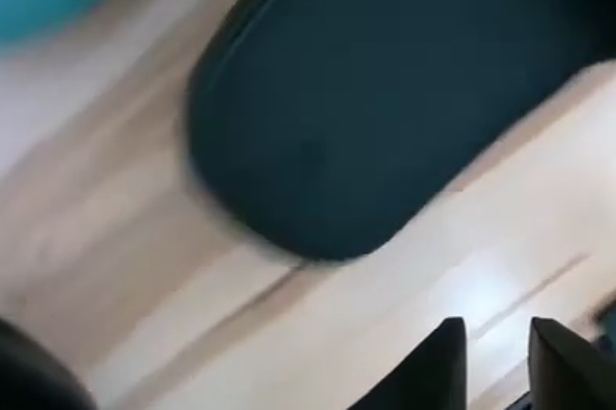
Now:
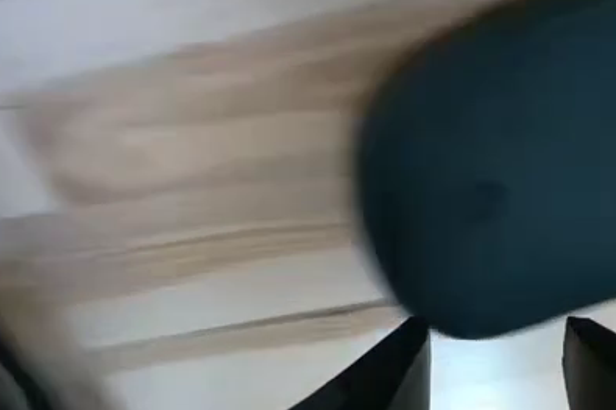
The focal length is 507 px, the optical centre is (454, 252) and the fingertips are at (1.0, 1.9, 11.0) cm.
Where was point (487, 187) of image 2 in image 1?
[308, 145]
